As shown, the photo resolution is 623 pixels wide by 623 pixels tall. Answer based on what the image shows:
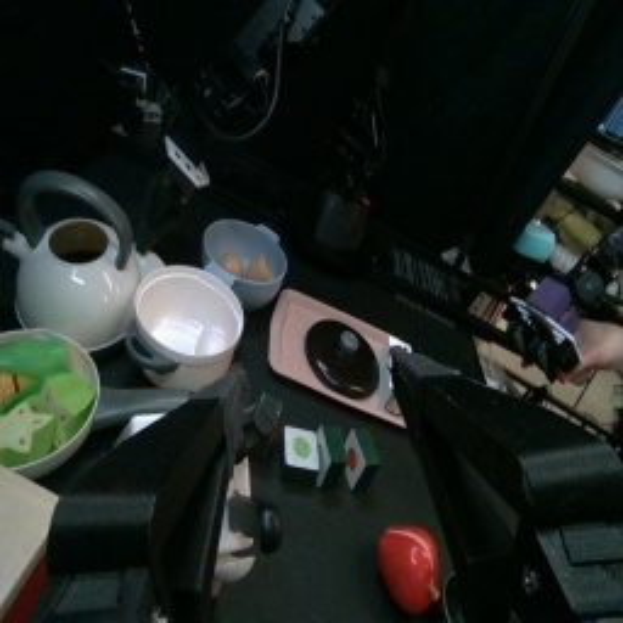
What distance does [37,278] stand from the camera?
35.5cm

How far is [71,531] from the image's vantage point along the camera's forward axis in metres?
0.069

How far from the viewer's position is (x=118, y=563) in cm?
6.9

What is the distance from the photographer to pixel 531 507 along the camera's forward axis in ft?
0.232

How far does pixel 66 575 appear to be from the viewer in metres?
0.068

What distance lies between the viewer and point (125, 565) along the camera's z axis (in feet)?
0.226

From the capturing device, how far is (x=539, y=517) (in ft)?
0.232
